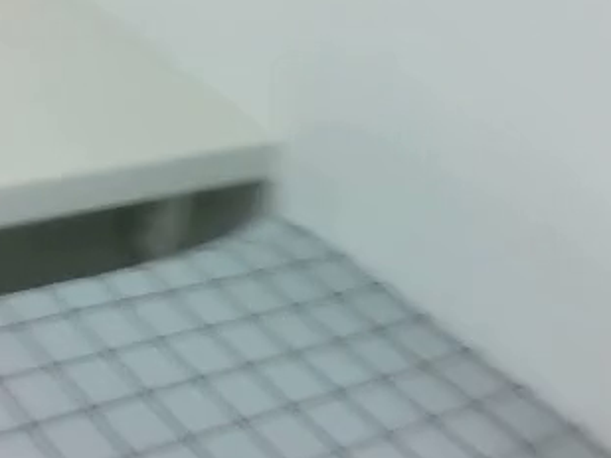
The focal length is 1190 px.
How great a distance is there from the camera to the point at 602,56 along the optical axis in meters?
0.669

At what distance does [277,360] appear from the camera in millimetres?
706

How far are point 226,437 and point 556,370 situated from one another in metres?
0.219

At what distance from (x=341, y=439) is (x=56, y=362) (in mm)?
163

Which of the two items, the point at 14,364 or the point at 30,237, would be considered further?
the point at 30,237

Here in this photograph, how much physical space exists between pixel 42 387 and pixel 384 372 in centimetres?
20.3

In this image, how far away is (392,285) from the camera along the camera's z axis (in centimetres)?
83.1

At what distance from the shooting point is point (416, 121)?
0.785 meters

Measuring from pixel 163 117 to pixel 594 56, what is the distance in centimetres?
35.4

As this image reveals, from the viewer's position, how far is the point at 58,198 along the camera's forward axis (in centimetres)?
80.9

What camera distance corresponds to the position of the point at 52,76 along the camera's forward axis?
3.091 ft

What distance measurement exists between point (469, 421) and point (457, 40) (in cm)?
23.2

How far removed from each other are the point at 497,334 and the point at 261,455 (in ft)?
0.675

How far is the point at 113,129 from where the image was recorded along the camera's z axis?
34.61 inches

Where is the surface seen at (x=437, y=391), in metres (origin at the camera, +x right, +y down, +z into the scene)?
(0.076, 0.095, 0.704)

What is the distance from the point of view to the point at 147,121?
0.901 meters

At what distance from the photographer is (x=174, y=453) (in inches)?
24.22

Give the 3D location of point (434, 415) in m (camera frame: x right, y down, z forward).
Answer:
(0.072, 0.106, 0.684)

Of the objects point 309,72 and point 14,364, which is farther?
point 309,72

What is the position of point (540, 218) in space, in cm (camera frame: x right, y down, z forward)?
(13.8, -0.6, 72.4)
